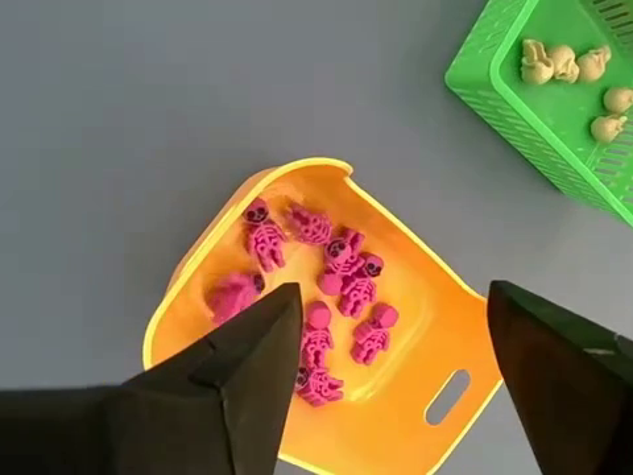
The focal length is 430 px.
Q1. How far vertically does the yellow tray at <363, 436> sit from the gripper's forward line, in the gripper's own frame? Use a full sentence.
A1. Aligning the fingers with the yellow tray at <363, 436>, as seen in the wrist camera, takes a vertical move of 0.113 meters down.

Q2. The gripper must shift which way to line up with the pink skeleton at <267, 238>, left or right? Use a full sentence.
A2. To line up with the pink skeleton at <267, 238>, the gripper must shift left.

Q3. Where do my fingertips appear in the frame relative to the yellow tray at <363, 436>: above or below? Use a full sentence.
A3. In the frame, the fingertips are above the yellow tray at <363, 436>.

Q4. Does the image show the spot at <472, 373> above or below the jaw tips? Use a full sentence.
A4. In the image, the spot at <472, 373> is below the jaw tips.

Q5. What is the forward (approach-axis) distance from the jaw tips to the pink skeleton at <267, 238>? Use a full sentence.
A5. The approach depth from the fingertips to the pink skeleton at <267, 238> is about 0.082 meters.

